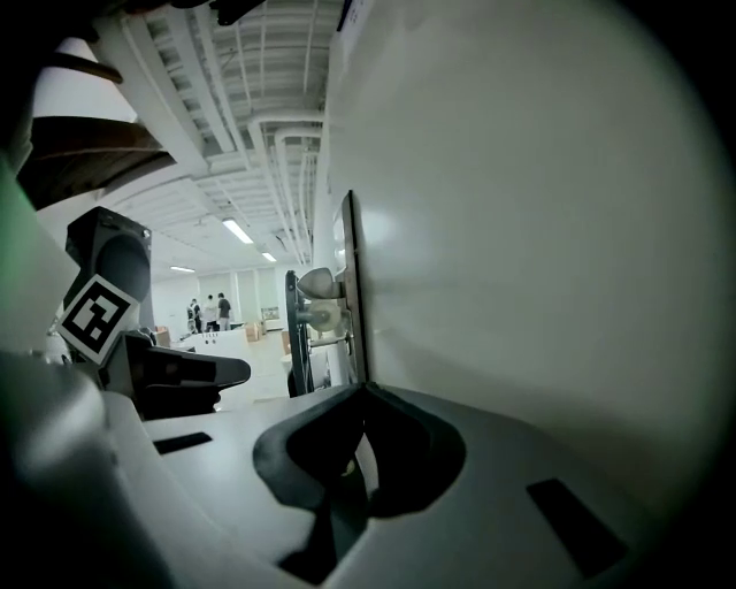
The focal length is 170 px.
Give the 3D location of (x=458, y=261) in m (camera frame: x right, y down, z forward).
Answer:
(0.043, -0.016, 0.074)

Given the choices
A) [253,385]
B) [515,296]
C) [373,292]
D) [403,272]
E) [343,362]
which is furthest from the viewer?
[253,385]

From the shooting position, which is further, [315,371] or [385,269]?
[315,371]

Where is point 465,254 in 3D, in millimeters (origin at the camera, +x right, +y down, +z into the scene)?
(44, -18, 70)

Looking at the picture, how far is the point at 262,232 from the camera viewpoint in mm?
3283

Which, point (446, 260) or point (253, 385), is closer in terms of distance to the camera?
point (446, 260)

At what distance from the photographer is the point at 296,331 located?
544 millimetres

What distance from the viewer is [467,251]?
68 millimetres

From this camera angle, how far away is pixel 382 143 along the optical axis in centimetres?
11.9

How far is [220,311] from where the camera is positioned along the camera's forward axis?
14.844 ft

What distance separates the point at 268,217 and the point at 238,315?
12.798 feet

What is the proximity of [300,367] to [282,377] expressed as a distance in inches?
91.70

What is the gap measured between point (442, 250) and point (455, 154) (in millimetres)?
47

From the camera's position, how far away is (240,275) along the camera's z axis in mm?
5095

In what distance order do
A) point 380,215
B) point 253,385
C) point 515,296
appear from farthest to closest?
point 253,385 > point 380,215 > point 515,296

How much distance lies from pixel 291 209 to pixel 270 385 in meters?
2.51

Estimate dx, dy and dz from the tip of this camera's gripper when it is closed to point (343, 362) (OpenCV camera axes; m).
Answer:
(-0.088, 0.241, 0.625)

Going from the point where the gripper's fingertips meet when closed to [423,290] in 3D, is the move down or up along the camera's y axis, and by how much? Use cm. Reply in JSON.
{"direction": "up", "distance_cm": 5.6}

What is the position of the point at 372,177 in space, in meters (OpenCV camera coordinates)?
(0.007, -0.114, 0.149)

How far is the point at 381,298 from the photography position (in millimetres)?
162

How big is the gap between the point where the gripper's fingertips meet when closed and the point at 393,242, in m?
0.10

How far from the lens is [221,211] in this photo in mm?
2126

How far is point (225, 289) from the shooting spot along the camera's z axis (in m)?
4.82

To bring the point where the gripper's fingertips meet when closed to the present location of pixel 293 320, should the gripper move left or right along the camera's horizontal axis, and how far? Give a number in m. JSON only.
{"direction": "left", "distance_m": 0.225}

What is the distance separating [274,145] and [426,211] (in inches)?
69.35

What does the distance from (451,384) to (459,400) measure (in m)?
0.01

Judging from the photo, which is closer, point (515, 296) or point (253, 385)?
point (515, 296)
